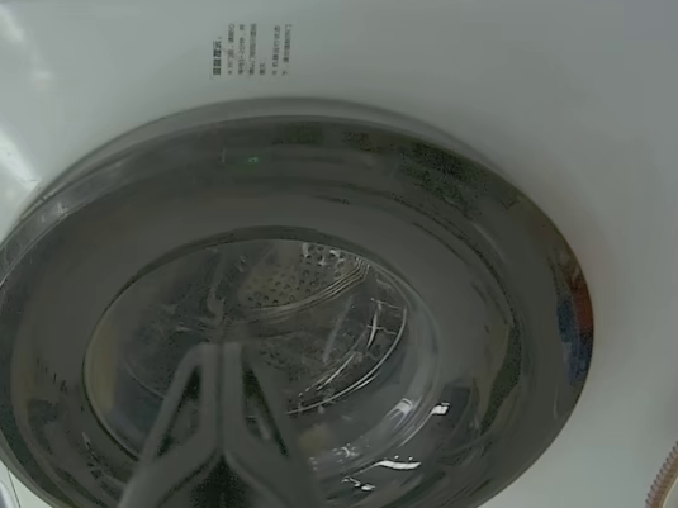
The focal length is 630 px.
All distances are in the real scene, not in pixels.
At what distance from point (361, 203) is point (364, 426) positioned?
29.5cm

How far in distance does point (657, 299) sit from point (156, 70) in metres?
0.424

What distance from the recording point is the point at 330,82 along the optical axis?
0.405 metres

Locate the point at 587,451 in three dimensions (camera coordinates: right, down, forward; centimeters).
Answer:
(23.7, 19.3, 64.3)

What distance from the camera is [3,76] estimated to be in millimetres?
362

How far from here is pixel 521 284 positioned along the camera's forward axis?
1.494 ft

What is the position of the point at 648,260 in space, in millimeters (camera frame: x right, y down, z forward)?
(229, 7, 526)

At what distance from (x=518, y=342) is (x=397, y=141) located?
19.4 cm

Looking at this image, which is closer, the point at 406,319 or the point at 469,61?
the point at 469,61

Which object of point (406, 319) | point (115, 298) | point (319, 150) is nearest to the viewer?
point (319, 150)

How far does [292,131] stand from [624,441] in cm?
47.9

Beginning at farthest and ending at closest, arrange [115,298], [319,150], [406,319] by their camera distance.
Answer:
[406,319] → [115,298] → [319,150]

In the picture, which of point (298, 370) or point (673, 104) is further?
point (298, 370)

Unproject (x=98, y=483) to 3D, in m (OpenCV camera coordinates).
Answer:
(-0.220, 0.211, 0.531)

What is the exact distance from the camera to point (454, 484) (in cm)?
58.7

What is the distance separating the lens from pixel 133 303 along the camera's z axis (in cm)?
46.8

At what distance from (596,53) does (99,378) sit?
0.425 metres

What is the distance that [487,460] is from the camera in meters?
0.568

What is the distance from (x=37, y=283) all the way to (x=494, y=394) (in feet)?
1.179

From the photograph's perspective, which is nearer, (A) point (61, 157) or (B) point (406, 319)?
(A) point (61, 157)

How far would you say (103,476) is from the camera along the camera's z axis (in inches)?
20.98

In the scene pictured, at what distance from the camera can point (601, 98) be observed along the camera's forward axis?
17.58 inches

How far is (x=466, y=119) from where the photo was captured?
436mm
